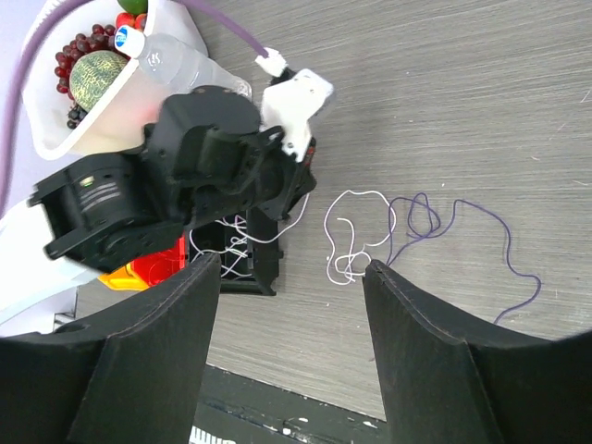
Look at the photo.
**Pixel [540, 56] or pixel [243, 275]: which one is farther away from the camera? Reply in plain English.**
I'd go with pixel [243, 275].

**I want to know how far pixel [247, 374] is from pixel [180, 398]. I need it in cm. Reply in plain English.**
Roughly 47.2 centimetres in a straight line.

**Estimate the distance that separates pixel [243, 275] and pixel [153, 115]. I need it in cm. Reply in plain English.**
It comes to 32.3 centimetres.

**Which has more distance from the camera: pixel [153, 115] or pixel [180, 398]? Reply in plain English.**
Pixel [153, 115] is deeper.

